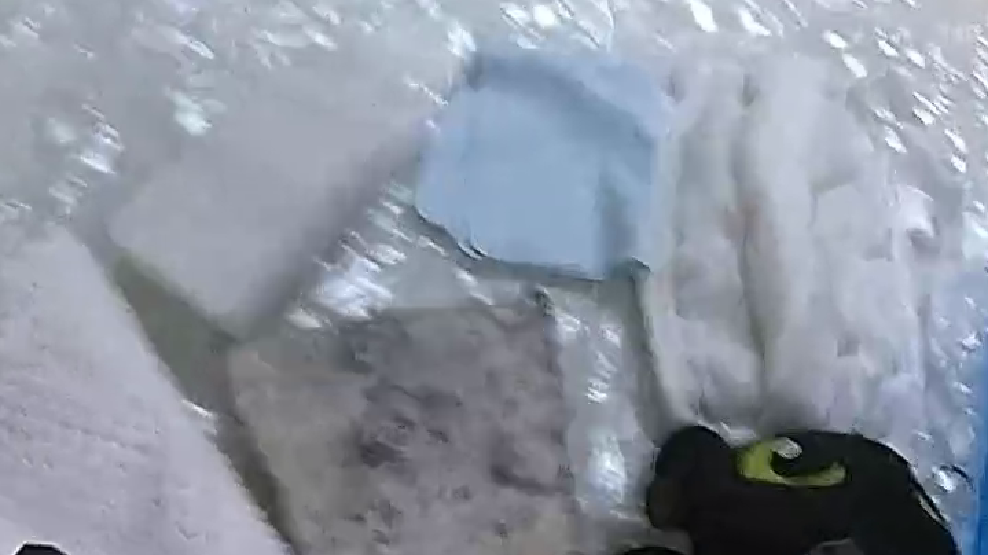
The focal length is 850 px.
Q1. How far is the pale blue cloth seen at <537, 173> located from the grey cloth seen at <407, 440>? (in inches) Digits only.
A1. 4.0

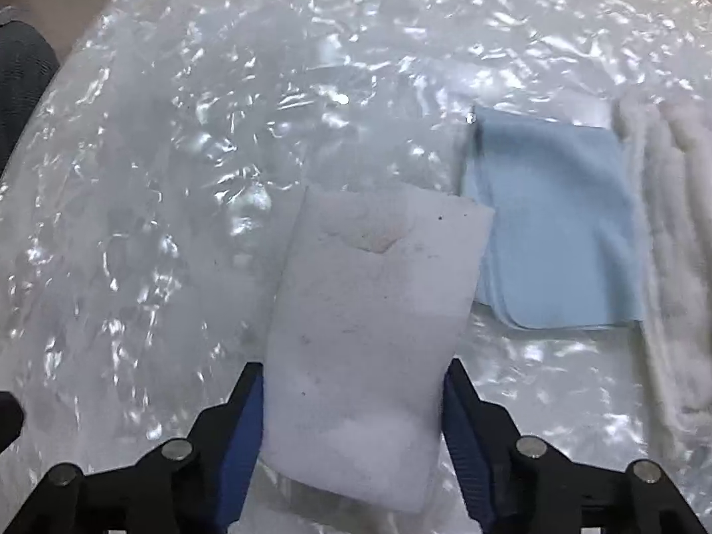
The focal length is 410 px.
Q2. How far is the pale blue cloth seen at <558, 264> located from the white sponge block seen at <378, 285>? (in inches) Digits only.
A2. 3.1

